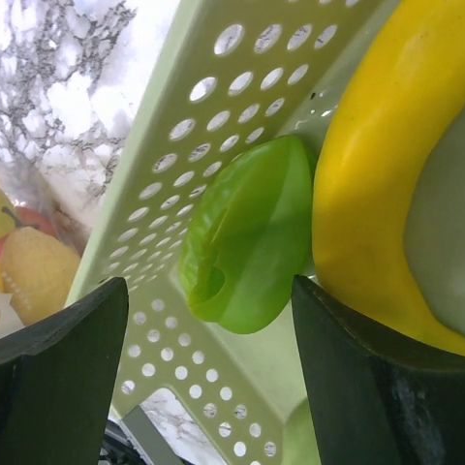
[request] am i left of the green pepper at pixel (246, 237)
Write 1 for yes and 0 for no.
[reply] 1
